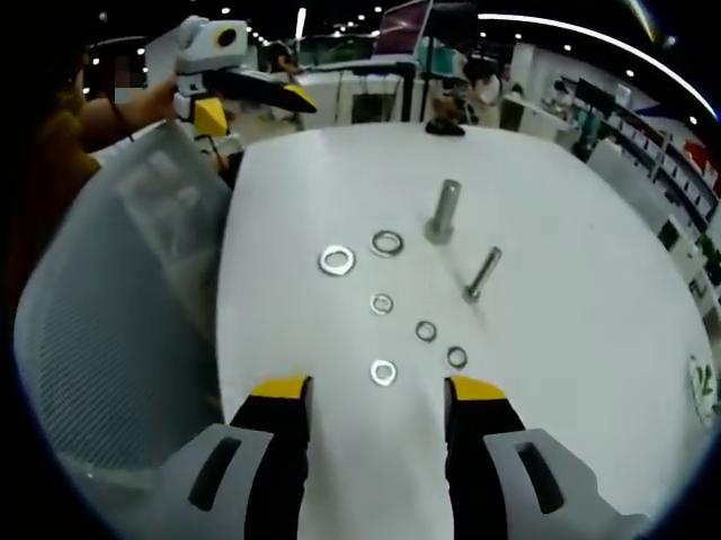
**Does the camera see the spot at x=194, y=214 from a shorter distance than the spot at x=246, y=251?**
No.

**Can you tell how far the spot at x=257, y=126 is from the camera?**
Around 111.6 in.

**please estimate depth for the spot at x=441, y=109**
Around 65.7 in.

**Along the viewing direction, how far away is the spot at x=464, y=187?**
Around 12.7 in.

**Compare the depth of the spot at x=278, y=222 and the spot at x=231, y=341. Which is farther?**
The spot at x=278, y=222.

